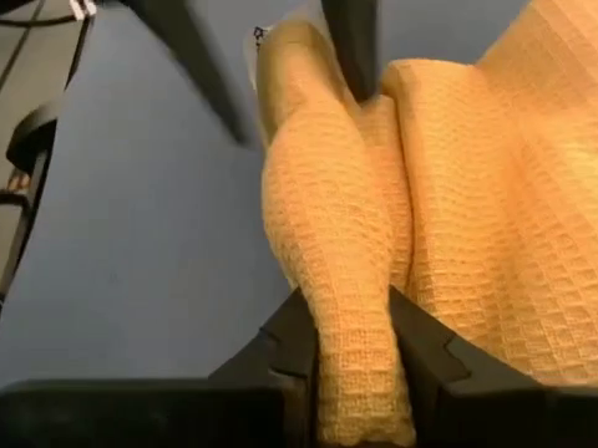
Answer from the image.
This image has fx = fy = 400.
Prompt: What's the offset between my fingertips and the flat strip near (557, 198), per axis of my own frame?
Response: Should be 56mm to the right, 25mm up and 7mm forward.

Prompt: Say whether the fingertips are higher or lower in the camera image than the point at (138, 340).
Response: The fingertips are higher in the camera image.

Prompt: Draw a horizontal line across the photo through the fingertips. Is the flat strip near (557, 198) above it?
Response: Yes.

